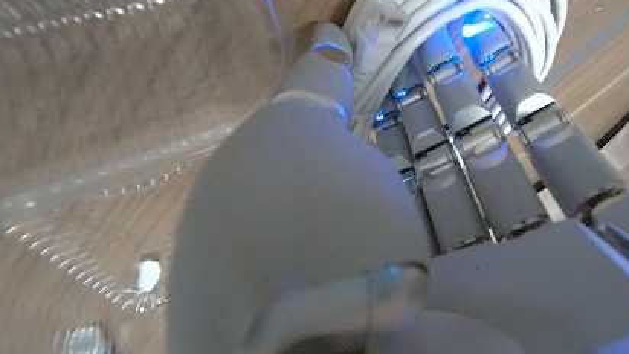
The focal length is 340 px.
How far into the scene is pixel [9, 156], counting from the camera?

roughly 12.2 centimeters

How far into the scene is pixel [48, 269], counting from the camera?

roughly 16.5 centimeters

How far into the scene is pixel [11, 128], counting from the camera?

roughly 11.5 centimeters

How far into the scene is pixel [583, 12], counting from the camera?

roughly 14.3 centimeters

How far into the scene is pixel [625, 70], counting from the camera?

roughly 19.3 centimeters

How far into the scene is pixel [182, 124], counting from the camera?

roughly 12.9 centimeters

